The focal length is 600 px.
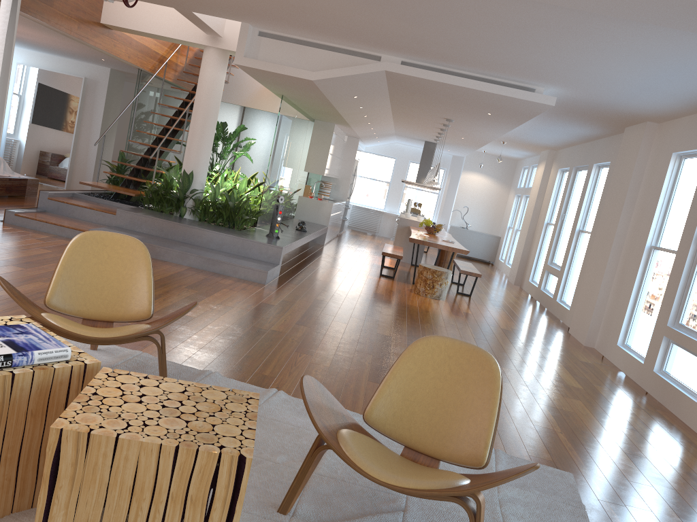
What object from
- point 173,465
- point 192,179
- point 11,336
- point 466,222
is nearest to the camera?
point 173,465

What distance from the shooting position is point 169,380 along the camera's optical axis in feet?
6.91

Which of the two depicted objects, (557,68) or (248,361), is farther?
(557,68)

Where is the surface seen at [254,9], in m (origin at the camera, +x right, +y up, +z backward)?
(-0.90, 2.41, -5.76)

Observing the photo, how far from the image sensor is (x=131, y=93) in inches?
486

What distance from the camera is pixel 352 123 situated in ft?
34.9

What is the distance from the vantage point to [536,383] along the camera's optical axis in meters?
5.12

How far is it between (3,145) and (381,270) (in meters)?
7.58

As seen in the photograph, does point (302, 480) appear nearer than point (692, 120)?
Yes

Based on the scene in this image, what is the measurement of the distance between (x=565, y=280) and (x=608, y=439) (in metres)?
5.40

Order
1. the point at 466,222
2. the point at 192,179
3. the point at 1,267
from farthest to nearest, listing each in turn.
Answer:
1. the point at 466,222
2. the point at 192,179
3. the point at 1,267

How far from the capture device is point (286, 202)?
1044 centimetres

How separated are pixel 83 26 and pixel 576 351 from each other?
702 cm

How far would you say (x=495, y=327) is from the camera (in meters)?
7.14

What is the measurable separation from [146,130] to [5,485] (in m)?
8.83

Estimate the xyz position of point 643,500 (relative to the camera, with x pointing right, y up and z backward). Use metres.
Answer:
(1.59, -1.29, -3.25)

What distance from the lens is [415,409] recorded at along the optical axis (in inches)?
103

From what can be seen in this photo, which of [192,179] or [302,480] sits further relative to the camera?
[192,179]

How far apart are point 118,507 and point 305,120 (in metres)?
9.36

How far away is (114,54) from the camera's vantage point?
823 centimetres

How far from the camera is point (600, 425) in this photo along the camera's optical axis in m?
4.35

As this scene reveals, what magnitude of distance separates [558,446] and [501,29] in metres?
3.09

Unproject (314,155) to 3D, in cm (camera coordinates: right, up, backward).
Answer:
(-65, 199, -1136)
